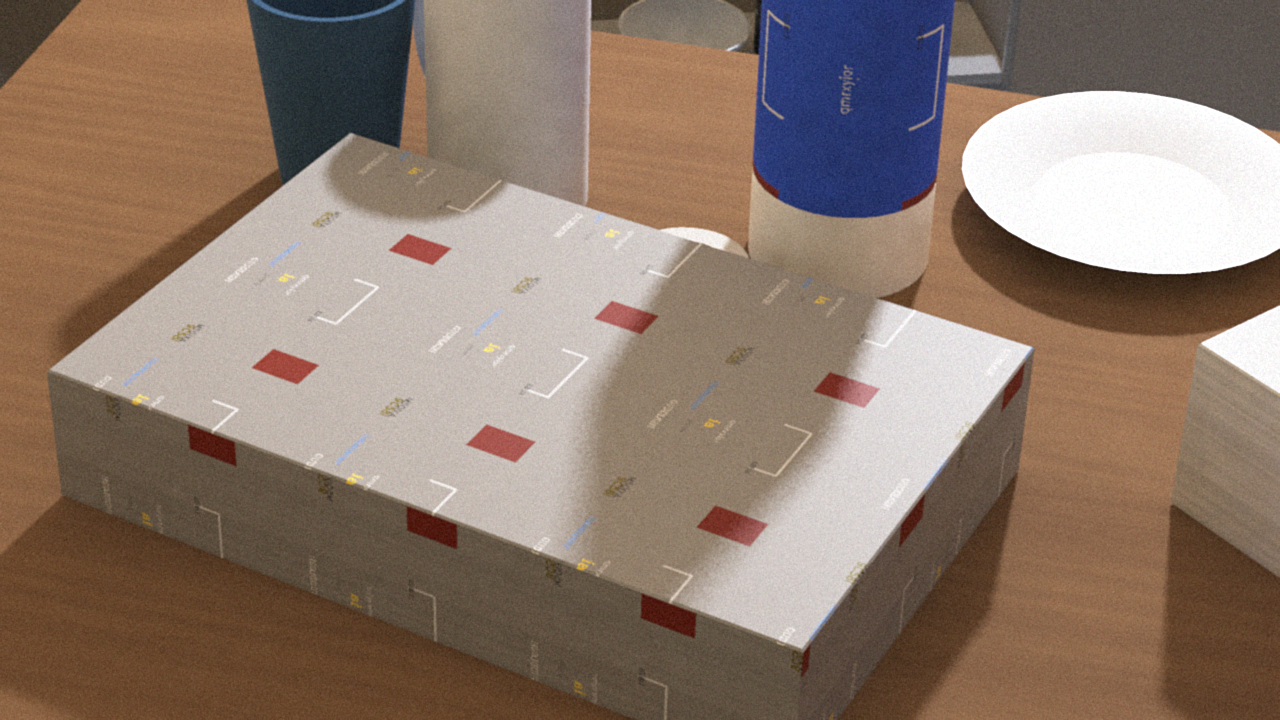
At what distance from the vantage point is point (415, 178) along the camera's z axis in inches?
42.97

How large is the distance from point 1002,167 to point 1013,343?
0.206m

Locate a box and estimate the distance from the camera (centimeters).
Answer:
(549, 436), 95.4 centimeters

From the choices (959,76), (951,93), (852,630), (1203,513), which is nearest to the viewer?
(852,630)

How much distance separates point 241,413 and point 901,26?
0.978ft

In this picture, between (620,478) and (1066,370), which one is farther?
(1066,370)

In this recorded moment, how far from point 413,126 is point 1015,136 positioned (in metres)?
0.268

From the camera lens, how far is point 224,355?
3.245 ft

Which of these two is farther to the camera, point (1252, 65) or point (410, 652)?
point (1252, 65)

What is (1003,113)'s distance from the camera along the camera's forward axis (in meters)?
1.226

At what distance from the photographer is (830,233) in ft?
3.650

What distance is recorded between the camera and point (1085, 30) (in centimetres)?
315.4

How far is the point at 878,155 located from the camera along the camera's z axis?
109.2 centimetres

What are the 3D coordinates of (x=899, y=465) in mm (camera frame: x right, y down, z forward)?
(89, 36, 946)

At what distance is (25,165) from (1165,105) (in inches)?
19.92

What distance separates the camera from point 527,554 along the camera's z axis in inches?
35.65

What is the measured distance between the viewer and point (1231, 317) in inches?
44.40

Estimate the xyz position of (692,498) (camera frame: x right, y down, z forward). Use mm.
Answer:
(18, 47, 928)
